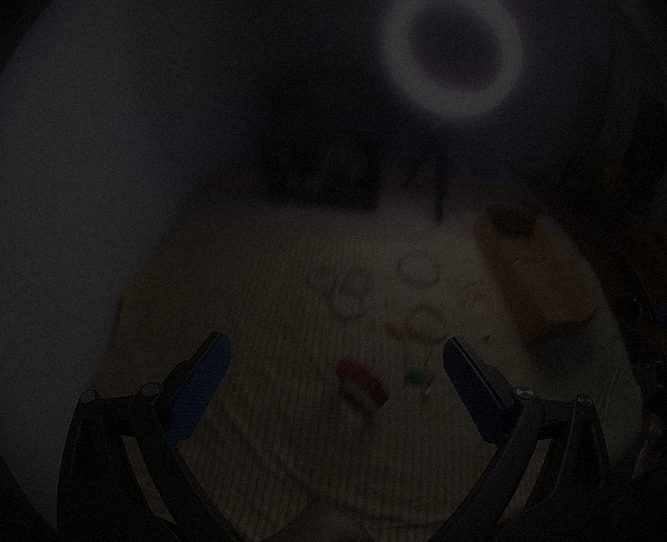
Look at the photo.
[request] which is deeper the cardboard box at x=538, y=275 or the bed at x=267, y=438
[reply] cardboard box
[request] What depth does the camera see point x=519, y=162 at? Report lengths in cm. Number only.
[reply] 159.0
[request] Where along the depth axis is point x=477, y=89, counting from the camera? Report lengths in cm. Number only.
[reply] 32.2
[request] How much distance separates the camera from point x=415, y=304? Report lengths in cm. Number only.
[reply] 35.2
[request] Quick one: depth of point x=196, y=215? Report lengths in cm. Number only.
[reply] 47.7
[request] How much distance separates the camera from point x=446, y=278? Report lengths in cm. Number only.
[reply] 38.4
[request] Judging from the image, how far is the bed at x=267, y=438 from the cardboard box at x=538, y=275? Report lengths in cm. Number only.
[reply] 52.2
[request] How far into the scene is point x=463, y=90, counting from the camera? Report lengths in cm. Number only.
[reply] 33.1
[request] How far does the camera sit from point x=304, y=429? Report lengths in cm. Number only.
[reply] 23.6
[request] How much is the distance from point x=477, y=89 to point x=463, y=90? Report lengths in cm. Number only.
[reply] 2.7
